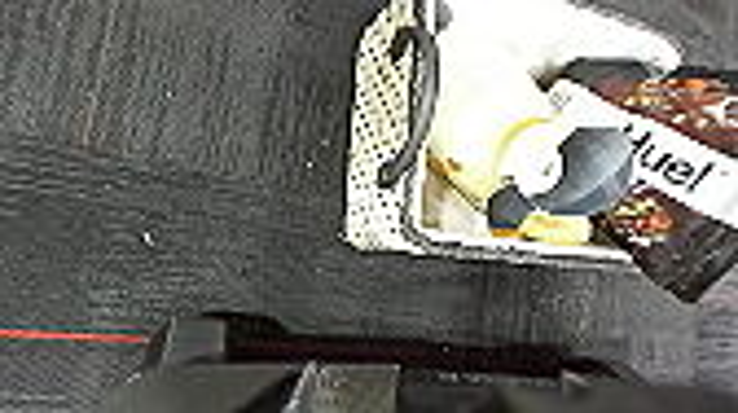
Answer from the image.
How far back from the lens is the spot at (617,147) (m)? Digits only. 0.338
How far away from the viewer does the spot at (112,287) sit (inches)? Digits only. 16.3
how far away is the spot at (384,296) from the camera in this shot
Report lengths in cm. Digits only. 53.3
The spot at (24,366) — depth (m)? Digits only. 0.385
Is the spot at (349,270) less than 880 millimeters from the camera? yep
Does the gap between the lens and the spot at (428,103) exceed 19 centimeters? yep
